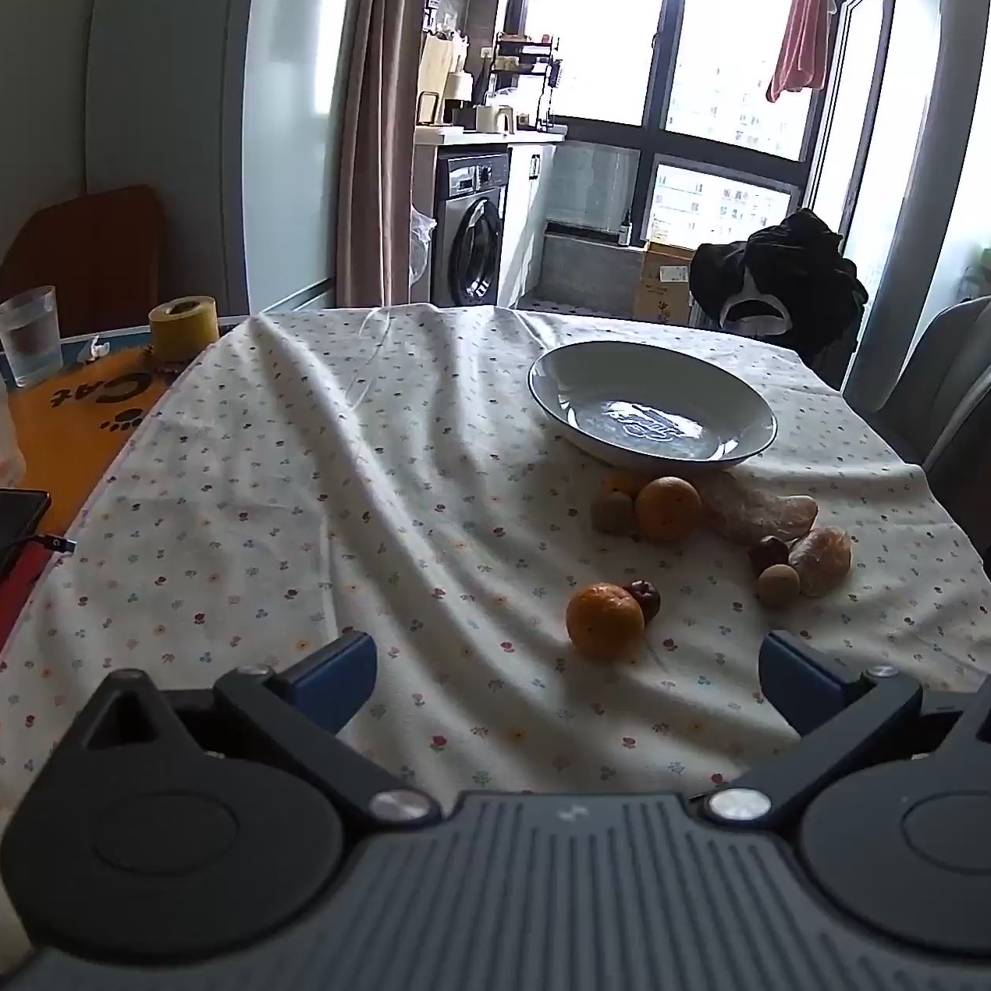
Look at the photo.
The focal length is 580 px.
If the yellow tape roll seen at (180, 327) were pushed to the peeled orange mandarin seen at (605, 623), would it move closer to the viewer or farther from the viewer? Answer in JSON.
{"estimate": "closer"}
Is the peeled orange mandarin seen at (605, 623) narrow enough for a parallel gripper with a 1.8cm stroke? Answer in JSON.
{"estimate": false}
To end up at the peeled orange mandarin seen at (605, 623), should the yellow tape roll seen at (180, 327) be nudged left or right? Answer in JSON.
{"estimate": "right"}
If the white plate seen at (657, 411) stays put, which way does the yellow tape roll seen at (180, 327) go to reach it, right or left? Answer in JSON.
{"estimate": "right"}
